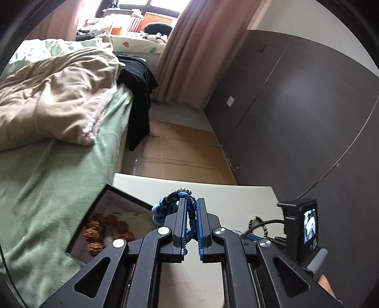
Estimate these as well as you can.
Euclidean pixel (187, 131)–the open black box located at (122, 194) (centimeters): 113.9
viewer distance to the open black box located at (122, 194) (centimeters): 18.1
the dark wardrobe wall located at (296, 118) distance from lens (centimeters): 63.0
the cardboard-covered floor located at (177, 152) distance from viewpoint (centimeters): 104.8
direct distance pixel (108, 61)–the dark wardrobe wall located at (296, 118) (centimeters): 98.1
